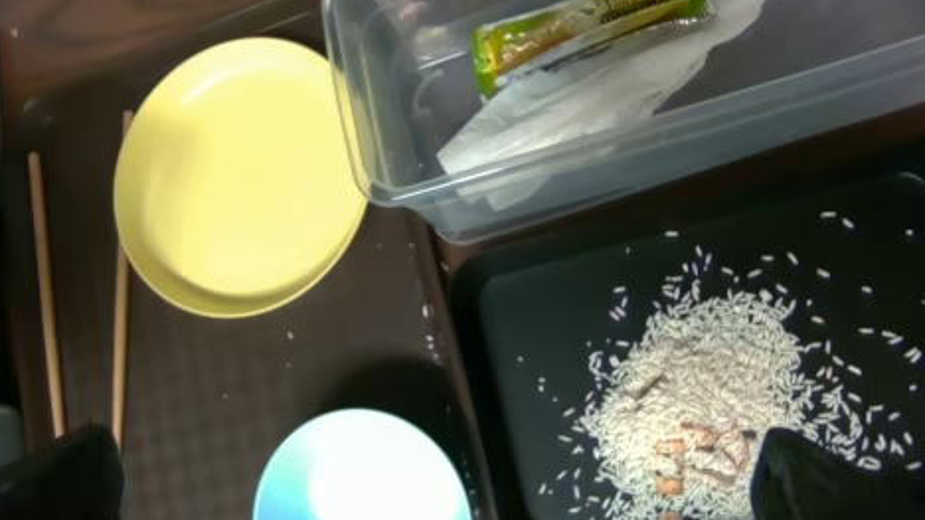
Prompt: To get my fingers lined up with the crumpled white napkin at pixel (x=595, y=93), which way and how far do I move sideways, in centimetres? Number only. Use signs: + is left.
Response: -9.0

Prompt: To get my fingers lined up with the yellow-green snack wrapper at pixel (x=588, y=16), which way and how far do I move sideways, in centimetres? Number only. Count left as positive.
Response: -8.8

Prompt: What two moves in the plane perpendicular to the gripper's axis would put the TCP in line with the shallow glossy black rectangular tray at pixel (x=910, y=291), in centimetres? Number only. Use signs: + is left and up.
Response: (-24.5, -8.5)

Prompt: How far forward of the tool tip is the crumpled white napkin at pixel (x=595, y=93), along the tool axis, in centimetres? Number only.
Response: 28.8

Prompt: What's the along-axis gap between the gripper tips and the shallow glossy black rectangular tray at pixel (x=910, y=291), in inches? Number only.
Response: 8.6

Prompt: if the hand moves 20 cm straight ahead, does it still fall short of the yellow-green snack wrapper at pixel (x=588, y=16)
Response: yes

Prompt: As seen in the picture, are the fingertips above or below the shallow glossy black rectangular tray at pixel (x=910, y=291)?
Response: below

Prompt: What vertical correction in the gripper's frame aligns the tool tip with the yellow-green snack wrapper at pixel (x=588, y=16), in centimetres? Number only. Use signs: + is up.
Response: 4.0

